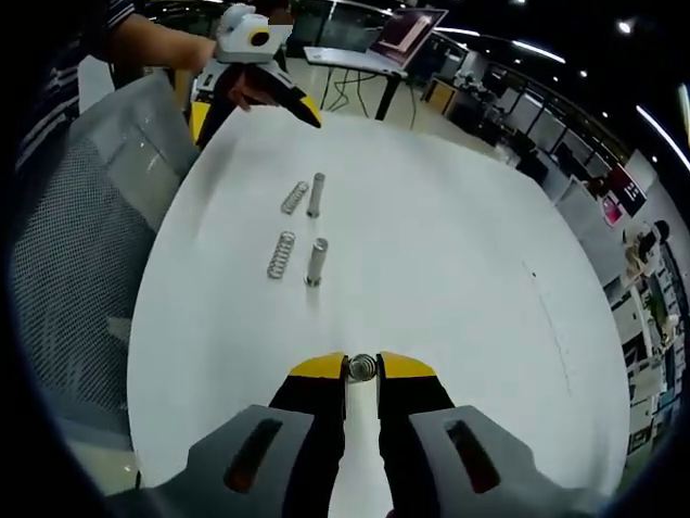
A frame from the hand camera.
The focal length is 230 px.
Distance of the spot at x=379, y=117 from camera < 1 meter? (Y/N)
Y
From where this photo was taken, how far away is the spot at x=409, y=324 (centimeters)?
21.4
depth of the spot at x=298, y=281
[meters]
0.215
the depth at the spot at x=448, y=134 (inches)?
121.6
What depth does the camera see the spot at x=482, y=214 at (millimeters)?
386
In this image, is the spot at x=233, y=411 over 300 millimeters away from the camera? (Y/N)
N
